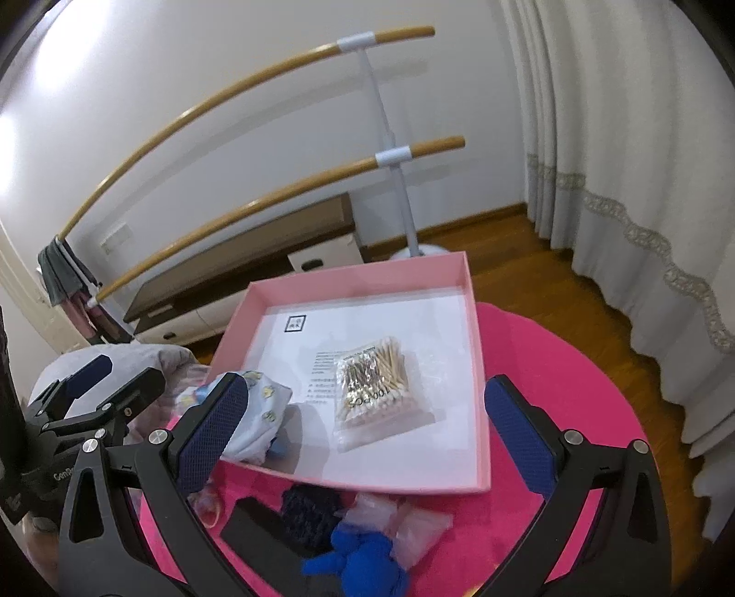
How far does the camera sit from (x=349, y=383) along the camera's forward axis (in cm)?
23.5

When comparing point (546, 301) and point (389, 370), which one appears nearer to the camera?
point (389, 370)

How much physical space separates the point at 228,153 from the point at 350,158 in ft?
1.814

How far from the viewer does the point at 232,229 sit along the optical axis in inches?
51.28

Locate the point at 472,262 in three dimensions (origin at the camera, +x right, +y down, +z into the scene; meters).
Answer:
(0.524, -0.159, 1.293)

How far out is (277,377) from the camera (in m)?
0.292

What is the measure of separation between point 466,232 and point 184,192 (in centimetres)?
148.9

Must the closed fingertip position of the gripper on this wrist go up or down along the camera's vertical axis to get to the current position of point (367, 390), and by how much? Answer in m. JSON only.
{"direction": "down", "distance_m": 0.041}

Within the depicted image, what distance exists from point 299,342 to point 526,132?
1329 millimetres

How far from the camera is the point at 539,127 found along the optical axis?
84.9 centimetres

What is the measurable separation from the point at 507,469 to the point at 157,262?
136.0 cm

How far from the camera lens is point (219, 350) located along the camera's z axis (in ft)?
0.950

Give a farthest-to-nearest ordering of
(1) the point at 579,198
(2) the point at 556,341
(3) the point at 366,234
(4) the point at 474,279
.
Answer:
(3) the point at 366,234 → (4) the point at 474,279 → (1) the point at 579,198 → (2) the point at 556,341

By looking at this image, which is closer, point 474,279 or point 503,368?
point 503,368

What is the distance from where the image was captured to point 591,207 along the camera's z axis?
76.1 cm

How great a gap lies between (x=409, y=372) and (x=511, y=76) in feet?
4.692

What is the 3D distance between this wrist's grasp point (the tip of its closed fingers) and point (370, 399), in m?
0.102

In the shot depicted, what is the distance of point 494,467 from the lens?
0.561ft

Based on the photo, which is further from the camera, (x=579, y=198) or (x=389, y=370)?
(x=579, y=198)

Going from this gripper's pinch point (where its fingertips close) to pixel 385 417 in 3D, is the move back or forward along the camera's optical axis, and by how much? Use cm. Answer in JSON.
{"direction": "forward", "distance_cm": 8.5}

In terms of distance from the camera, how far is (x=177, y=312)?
123.0 cm

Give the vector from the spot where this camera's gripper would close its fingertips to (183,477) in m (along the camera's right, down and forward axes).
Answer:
(-0.051, 0.014, -0.074)

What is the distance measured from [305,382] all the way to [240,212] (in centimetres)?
87.6

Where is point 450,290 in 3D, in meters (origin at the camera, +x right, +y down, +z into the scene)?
(0.097, -0.007, 0.308)

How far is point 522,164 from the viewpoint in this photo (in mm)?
1227

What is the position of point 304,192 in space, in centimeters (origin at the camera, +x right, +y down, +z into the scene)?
(-21.2, -37.2, 95.9)

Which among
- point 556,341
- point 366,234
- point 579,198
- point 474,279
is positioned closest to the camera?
point 556,341
